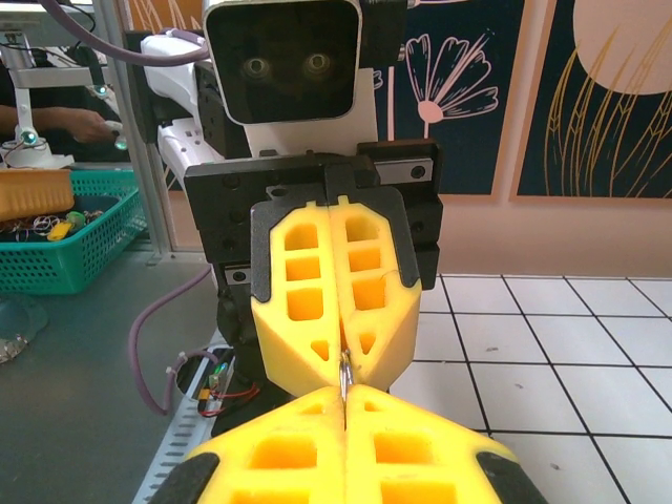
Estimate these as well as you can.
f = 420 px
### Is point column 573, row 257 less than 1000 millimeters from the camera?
Yes.

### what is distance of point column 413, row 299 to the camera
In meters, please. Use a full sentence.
Relative to the camera, point column 413, row 299 sits at a depth of 0.120 meters.

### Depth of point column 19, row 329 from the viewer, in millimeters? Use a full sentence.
The distance between the lens and point column 19, row 329 is 551 millimeters.

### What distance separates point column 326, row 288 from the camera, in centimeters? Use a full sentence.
Point column 326, row 288 is at a depth of 12.1 centimeters.

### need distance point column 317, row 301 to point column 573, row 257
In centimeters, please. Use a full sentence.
Point column 317, row 301 and point column 573, row 257 sit about 74.3 centimeters from each other.

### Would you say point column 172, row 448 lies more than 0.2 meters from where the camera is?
Yes.

